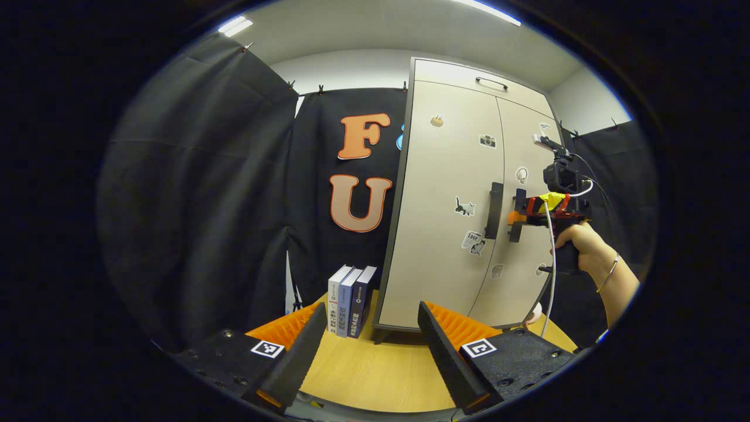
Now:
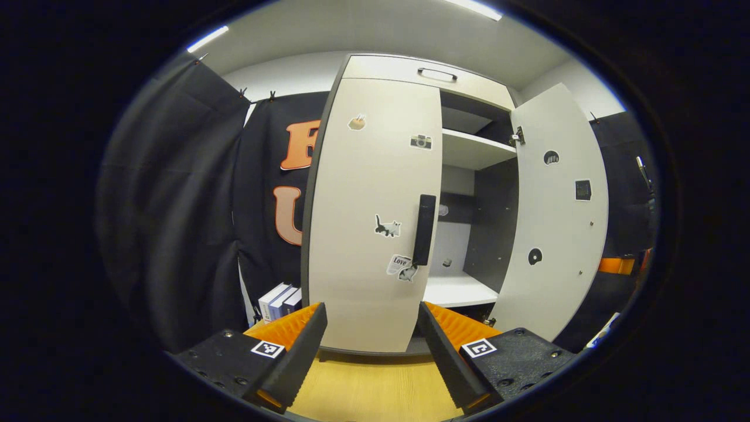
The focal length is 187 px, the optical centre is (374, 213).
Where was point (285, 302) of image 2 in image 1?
[357, 281]
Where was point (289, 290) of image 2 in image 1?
[355, 271]
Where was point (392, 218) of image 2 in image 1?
[469, 200]
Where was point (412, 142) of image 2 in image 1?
[481, 140]
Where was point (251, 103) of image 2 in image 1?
[299, 95]
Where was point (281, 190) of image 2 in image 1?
[338, 178]
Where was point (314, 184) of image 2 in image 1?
[404, 171]
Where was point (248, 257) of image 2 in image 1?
[297, 243]
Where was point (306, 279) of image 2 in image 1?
[390, 255]
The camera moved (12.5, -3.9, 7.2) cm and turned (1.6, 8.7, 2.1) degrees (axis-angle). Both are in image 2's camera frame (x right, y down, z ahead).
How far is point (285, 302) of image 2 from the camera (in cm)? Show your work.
Match in image 1: (357, 281)
Lens distortion: too large to triangulate
Depth ≈ 42.2 cm
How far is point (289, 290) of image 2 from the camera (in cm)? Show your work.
Match in image 1: (355, 271)
Lens distortion: too large to triangulate
Depth ≈ 52.2 cm
